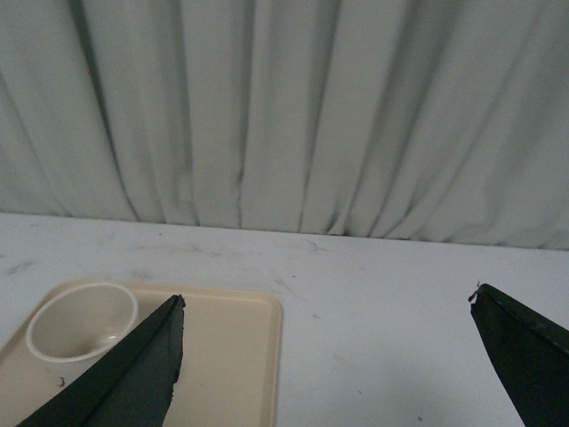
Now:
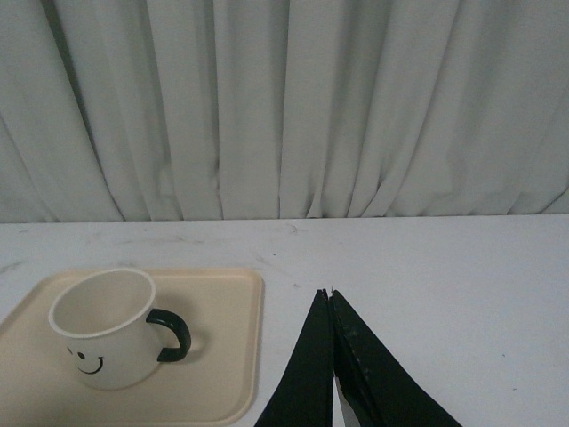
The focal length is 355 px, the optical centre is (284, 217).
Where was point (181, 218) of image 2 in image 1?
[198, 224]
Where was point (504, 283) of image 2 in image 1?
hidden
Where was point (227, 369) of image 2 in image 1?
[241, 411]
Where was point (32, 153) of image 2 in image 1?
[47, 149]
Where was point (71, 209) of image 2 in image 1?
[84, 206]
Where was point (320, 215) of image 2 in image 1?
[342, 233]
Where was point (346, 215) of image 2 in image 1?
[369, 235]
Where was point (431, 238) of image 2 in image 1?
[458, 271]
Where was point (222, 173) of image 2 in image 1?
[245, 185]
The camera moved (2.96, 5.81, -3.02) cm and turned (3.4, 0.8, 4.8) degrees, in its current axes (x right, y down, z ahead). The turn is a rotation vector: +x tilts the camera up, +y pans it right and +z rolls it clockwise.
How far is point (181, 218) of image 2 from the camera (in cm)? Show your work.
Match in image 1: (198, 224)
Lens distortion: small
Without the rotation = (198, 224) rotated by (-3.4, -0.8, -4.8) degrees = (194, 253)
Shift in y = 253 - 218 = 35 px
Pixels from centre = 253 - 217 = 36 px
Depth = (focal length * move down - pixels from centre * move ahead) / shift = (355 * 5.81 - 36 * (-3.02)) / 35 = (2062.55 - (-108.72)) / 35 = 2171.27 / 35 = 62.0 cm
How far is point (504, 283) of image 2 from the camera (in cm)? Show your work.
Match in image 1: hidden, so can't triangulate
Depth by eye ≈ 48.5 cm
